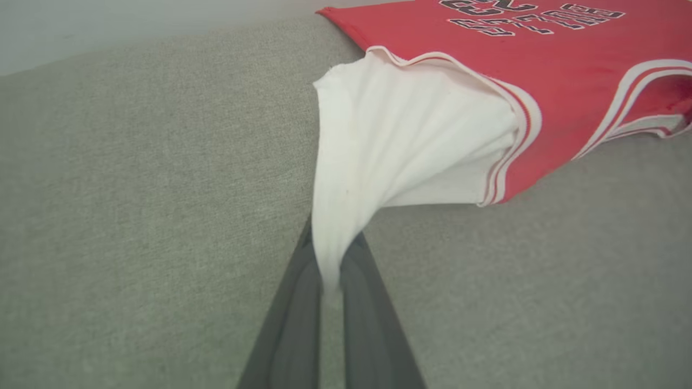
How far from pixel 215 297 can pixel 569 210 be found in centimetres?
24.4

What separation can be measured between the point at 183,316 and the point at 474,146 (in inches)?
7.14

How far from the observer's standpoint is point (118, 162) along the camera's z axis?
0.187 m

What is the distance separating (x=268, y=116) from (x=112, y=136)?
120 mm

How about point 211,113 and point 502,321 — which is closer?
point 502,321

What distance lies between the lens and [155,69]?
233 millimetres

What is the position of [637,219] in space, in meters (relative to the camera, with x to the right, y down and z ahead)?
(0.221, 0.025, 0.189)

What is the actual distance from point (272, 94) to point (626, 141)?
1.002 ft

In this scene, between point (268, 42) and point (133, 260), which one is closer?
point (133, 260)

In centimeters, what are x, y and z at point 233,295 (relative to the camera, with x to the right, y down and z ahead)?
(-6.5, 6.4, 15.3)

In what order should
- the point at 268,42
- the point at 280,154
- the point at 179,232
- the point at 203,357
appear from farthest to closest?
the point at 268,42 > the point at 280,154 > the point at 179,232 > the point at 203,357

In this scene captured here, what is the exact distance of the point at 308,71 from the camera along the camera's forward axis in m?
0.233

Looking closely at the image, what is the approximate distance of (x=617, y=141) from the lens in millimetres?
216

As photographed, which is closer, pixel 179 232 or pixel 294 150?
pixel 179 232

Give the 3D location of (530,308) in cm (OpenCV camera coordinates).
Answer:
(11.5, 7.6, 16.1)

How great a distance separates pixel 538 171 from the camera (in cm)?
16.7

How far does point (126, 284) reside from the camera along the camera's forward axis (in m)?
0.153

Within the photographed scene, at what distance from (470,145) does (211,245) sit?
0.519 feet

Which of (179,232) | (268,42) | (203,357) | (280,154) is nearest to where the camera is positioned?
(203,357)

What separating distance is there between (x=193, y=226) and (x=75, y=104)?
16.8 centimetres

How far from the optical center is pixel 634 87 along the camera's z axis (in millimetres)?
174

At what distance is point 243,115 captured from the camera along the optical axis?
208mm

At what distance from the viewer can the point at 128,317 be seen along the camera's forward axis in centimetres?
14.6
